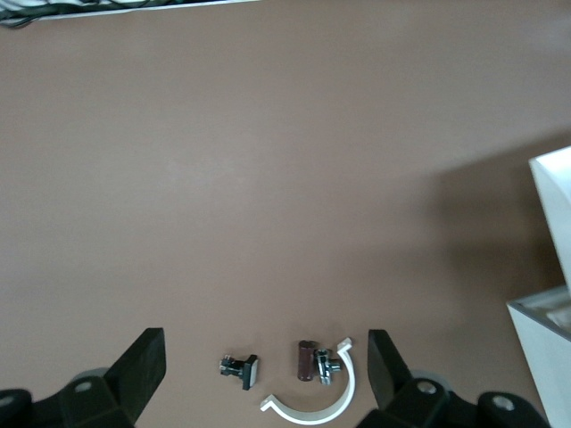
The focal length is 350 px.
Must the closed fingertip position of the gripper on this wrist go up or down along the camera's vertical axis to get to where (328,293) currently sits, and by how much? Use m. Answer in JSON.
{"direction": "down", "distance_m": 0.069}

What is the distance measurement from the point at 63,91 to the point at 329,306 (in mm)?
602

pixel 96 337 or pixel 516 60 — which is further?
pixel 96 337

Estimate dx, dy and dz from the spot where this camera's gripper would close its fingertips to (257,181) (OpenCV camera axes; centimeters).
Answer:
(-4.2, -12.5, 42.8)

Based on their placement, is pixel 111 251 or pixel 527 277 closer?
pixel 527 277

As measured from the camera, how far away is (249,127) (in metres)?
0.586

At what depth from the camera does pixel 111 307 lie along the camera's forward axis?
0.633 m

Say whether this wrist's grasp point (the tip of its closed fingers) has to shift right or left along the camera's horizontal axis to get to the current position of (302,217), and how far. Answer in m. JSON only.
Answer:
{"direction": "right", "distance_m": 0.035}

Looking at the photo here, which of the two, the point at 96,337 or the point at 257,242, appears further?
the point at 96,337

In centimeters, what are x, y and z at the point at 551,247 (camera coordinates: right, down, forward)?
(43.2, 4.8, 56.2)

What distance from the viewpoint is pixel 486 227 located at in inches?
22.34

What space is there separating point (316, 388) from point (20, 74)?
2.515ft

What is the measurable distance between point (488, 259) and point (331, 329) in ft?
0.945

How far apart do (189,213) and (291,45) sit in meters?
0.333

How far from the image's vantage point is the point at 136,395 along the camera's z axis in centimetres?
12.4

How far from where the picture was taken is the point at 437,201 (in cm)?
57.0

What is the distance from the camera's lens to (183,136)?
596 mm

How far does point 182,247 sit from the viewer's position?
613mm

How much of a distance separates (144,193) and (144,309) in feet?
0.694

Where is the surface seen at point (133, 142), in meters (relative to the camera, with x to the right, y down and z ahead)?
(-0.272, -0.133, 0.604)

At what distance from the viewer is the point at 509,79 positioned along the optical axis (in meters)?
0.545

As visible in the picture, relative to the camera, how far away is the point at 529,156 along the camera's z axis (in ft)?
1.814

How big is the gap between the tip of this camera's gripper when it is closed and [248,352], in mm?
493

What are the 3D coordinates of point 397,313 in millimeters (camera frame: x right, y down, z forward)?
(187, 164, 591)

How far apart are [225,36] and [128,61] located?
0.577 ft
